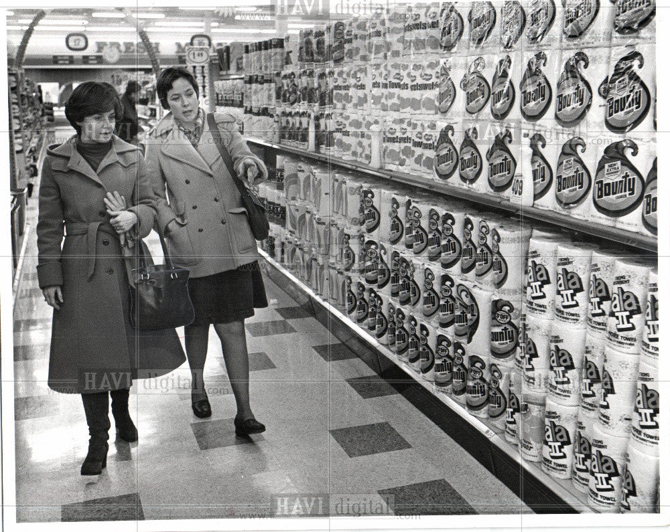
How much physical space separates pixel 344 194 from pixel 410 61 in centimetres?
67

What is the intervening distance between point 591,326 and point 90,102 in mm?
1626

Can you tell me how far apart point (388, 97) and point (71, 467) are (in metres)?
1.76

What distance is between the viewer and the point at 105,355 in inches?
98.4

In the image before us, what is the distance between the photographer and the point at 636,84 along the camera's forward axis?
2.03 metres

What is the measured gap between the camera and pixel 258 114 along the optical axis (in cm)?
263

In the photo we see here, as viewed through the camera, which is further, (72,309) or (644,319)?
(72,309)

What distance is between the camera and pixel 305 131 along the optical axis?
3.02 meters

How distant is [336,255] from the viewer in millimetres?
3158

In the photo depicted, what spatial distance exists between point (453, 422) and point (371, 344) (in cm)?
46

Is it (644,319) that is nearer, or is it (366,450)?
(644,319)

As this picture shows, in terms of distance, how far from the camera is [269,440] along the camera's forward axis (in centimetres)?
258

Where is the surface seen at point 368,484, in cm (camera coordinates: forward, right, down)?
(254, 11, 73)

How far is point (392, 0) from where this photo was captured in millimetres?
2811

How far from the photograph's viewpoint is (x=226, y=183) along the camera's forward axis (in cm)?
242

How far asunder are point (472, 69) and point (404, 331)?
1.09m

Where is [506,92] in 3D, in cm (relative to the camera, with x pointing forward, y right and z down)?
(246, 55, -56)

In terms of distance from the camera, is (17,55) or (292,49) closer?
(17,55)

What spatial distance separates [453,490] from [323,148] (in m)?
1.41

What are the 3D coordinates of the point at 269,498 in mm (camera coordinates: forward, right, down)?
(2459, -213, 751)

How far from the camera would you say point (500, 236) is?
2527 millimetres
